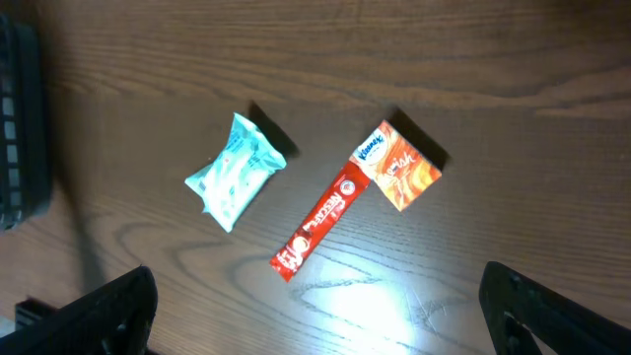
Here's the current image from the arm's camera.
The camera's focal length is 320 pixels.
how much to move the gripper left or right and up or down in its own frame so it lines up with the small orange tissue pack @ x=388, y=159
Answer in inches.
2.7 inches right, 1.5 inches down.
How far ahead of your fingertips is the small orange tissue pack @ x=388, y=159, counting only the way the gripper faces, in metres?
Approx. 0.204 metres.
